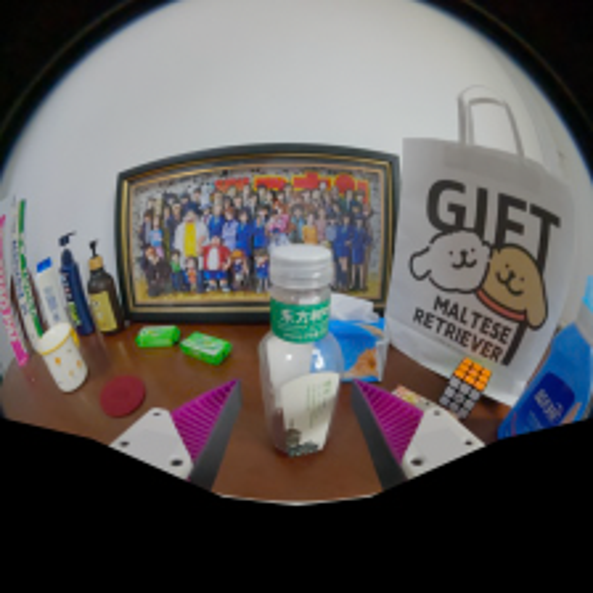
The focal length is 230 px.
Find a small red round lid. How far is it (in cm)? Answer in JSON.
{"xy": [120, 395], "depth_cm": 23.4}
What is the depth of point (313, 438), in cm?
17.9
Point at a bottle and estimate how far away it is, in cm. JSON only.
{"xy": [300, 364], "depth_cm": 14.7}
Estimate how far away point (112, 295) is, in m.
0.357
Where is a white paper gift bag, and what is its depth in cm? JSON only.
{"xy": [485, 239], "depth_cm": 20.8}
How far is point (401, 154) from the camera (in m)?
0.428
